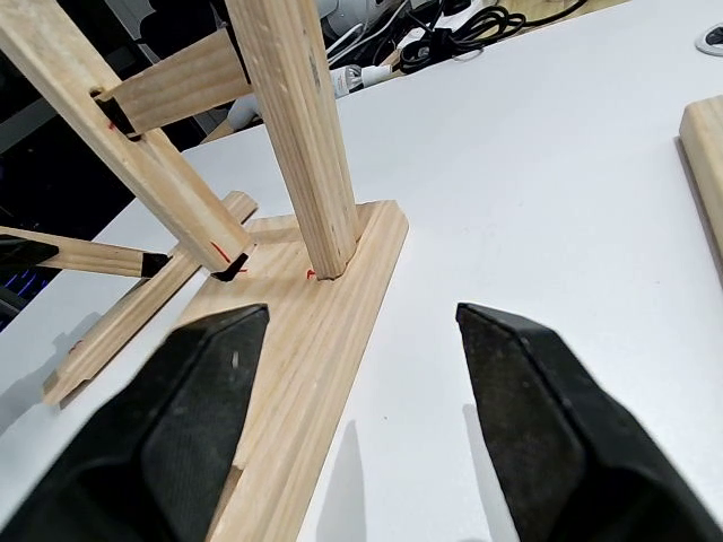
**camera to the spot at pixel [179, 177] distance pls**
0.216 m.

**what depth is the spot at pixel [377, 481] at**
0.140 m.

**Range to the spot at pixel [633, 255]?**
0.159 m.

**Would the spot at pixel [516, 49] be farther from the viewpoint than the spot at pixel [32, 408]? Write 1 for yes and 0 for no.**
1

**Determine whether the spot at pixel [416, 312] is located at a distance greater than 0.14 m from the camera. Write 1 for yes and 0 for no.**
1

**What depth would a depth sensor at the camera report for the spot at pixel [301, 108]?**
0.136 m.

**What's the 3D distance the spot at pixel [32, 408] to the spot at pixel [416, 312]?**
0.346 m.

